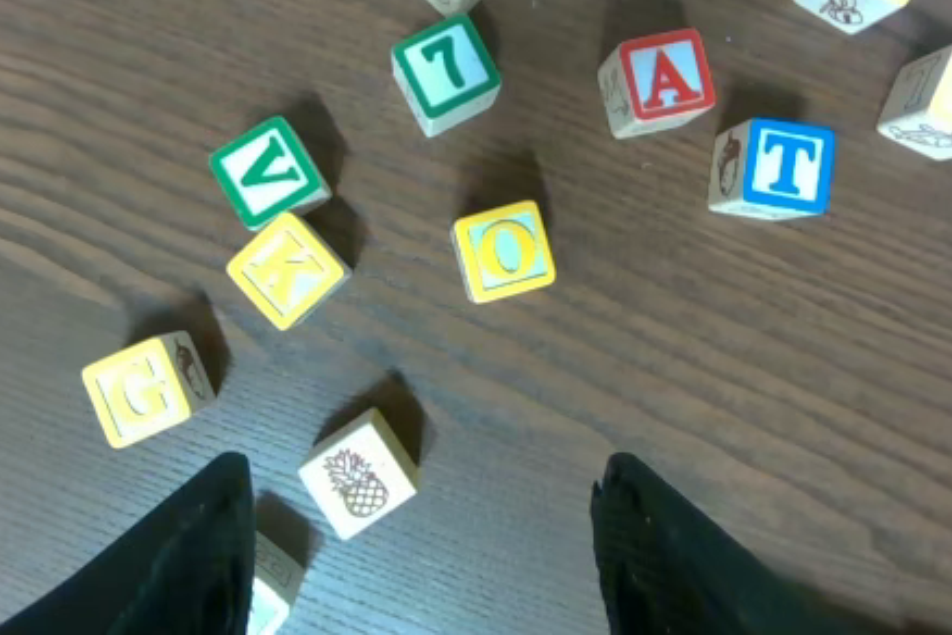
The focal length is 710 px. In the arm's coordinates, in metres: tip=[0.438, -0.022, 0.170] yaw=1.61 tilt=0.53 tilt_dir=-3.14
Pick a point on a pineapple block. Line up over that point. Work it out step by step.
Pineapple block: at (357, 472)
Where the gripper would land: (403, 368)
Error right in the image ≈ -0.014 m
Error up in the image ≈ -0.032 m
Image right, in the arm's axes = (cos(yaw), sin(yaw)) = (cos(1.61), sin(1.61)) = (-0.039, 0.999)
Image up, in the arm's axes = (-sin(yaw), cos(yaw)) = (-0.999, -0.039)
Move = error right · image right + error up · image up = -0.014 · (-0.039, 0.999) + (-0.032) · (-0.999, -0.039) = (0.033, -0.013) m
Goal = tip + move = (0.438, -0.022) + (0.033, -0.013) = (0.471, -0.035) m
Distance to move = √(0.033² + (-0.013)²) = 0.035 m
Lined up to begin with (within 0.02 m)? 0.035 ≥ 0.02, so no
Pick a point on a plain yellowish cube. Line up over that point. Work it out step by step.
Plain yellowish cube: at (148, 388)
Where the gripper would land: (403, 368)
Error right in the image ≈ -0.086 m
Error up in the image ≈ -0.006 m
Image right, in the arm's axes = (cos(yaw), sin(yaw)) = (cos(1.61), sin(1.61)) = (-0.039, 0.999)
Image up, in the arm's axes = (-sin(yaw), cos(yaw)) = (-0.999, -0.039)
Move = error right · image right + error up · image up = -0.086 · (-0.039, 0.999) + (-0.006) · (-0.999, -0.039) = (0.009, -0.086) m
Goal = tip + move = (0.438, -0.022) + (0.009, -0.086) = (0.447, -0.108) m
Distance to move = √(0.009² + (-0.086)²) = 0.086 m
Lined up to begin with (within 0.02 m)? 0.086 ≥ 0.02, so no
